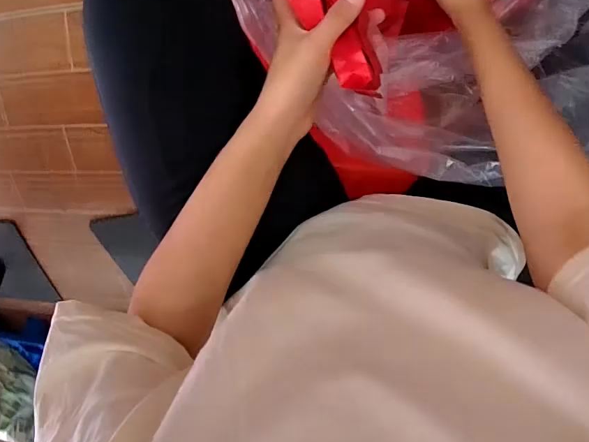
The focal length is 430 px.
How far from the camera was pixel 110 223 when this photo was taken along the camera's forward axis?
1164 mm

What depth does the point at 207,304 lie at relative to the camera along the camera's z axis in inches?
13.36

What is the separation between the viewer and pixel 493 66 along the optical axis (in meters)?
0.325

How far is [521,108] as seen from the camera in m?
0.303

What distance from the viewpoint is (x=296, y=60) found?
0.970ft

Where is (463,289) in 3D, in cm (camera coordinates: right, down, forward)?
(10.7, 4.6, 26.0)

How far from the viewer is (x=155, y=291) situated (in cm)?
32.3

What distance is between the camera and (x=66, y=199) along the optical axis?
3.561ft

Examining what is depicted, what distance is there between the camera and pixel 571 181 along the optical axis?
26.7cm

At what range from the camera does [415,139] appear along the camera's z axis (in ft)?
1.376
